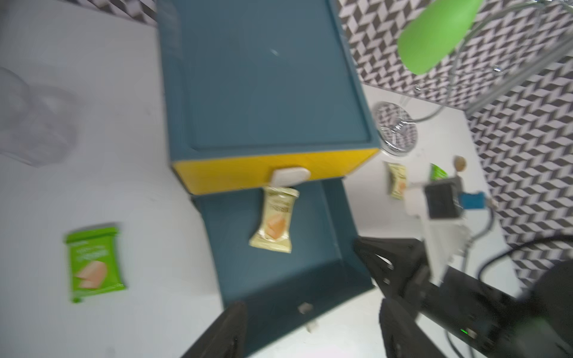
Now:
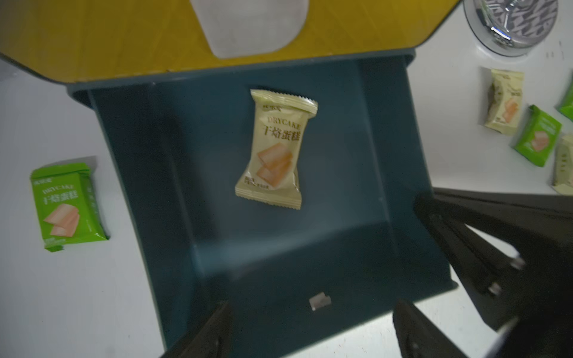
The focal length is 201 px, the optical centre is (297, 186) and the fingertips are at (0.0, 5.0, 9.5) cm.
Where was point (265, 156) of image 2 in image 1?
[270, 221]
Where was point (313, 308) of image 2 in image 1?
[302, 312]
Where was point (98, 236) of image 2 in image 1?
[119, 286]
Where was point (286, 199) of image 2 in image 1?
[282, 247]
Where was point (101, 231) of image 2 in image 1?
[122, 283]
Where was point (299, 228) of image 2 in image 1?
[290, 264]
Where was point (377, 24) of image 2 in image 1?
[326, 168]
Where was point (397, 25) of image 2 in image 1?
[337, 168]
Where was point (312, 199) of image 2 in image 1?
[297, 246]
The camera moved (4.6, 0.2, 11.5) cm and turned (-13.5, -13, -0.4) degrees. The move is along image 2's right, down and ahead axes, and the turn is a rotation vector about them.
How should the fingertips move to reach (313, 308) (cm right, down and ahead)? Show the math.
Same point in image 1: (302, 312)
Lens distortion: small, but non-square pixels can throw off triangulation
Depth ≈ 17.6 cm
Right of the camera ≈ 1.4 cm
Down from the camera ≈ 9.9 cm
From the fingertips = (right, down, depth) - fingertips = (1.4, 9.9, 17.6) - (0.0, 5.0, 9.5) = (1.4, 4.9, 8.1) cm
Between the fingers? no
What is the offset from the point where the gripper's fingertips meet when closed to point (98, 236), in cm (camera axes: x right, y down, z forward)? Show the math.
Same point in image 1: (119, 286)
Lens distortion: small
With the camera's turn undone = (119, 286) rotated by (13.5, 13, 0.4) degrees = (197, 222)
Shift in x = 197 - 98 = 99 px
Pixels from centre = 197 - 297 = -100 px
Depth = (focal length · move right - pixels from centre · move ahead) / shift = (201 · 4.6 - (-100) · 11.5) / 99 = (924.6 - (-1150)) / 99 = 2074.6 / 99 = 21.0 cm
Right of the camera ≈ -21.1 cm
Down from the camera ≈ 4.9 cm
From the fingertips = (right, down, depth) - fingertips = (-21.1, 4.9, 21.0) - (0.0, 5.0, 9.5) = (-21.1, -0.1, 11.5) cm
Between the fingers? no
